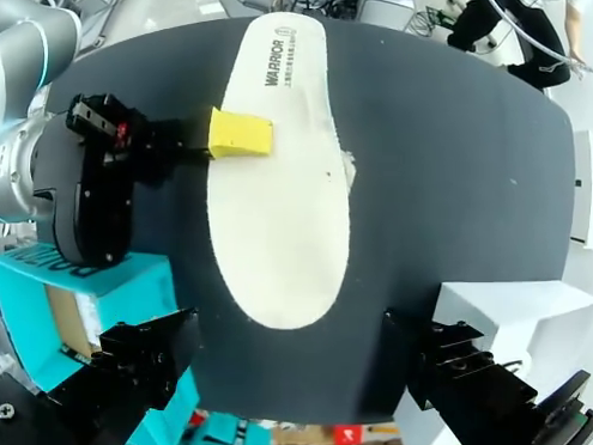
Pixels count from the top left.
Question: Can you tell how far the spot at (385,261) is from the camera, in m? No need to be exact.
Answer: 0.32 m

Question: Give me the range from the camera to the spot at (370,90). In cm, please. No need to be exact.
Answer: 29 cm

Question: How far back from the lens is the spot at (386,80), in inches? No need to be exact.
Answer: 11 in

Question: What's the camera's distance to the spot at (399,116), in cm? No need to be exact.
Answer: 30 cm

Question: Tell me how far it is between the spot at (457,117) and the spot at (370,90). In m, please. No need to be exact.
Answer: 0.14 m

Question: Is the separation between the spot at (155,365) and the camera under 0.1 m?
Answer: yep

